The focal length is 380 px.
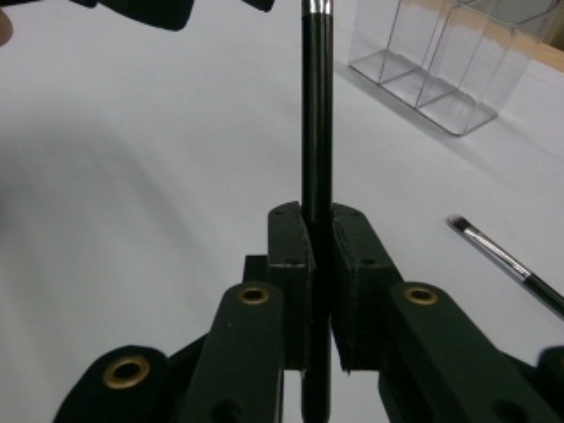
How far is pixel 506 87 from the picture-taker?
27.9 centimetres

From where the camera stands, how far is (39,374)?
168mm

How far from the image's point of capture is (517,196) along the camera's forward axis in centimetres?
25.5

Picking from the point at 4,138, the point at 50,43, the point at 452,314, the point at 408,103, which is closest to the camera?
the point at 452,314

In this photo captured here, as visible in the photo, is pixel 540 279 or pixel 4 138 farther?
pixel 4 138

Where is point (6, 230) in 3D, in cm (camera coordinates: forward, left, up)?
(21.6, 15.7, -1.1)

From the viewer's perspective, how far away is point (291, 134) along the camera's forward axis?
0.284 meters

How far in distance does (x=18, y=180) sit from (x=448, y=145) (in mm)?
297

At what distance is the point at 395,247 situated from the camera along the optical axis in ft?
0.730

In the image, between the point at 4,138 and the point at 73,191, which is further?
the point at 4,138

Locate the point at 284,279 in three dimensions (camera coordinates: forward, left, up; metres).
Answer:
(0.071, 0.000, -0.013)

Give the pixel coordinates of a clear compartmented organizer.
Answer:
(445, 62)

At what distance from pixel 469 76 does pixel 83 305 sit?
0.896ft

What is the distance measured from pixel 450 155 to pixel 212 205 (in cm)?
17.4

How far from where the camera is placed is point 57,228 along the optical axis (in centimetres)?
21.9

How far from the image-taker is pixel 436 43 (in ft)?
0.874

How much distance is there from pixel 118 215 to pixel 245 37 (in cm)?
23.7

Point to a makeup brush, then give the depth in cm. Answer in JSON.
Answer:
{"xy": [316, 115], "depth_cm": 7.7}

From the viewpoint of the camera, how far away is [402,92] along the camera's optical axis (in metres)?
0.311
